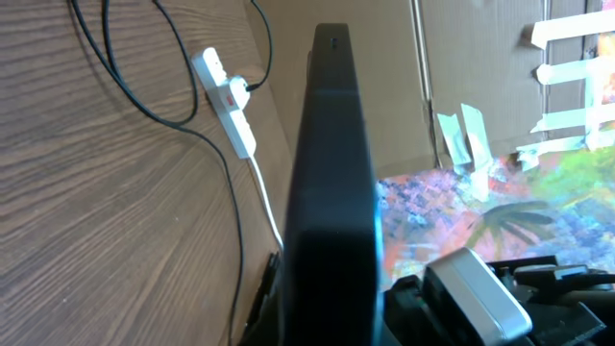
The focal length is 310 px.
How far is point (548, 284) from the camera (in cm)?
23.9
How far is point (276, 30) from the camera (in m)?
0.875
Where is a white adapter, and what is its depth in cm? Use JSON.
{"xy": [229, 96], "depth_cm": 52.6}
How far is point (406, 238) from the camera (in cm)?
110.2
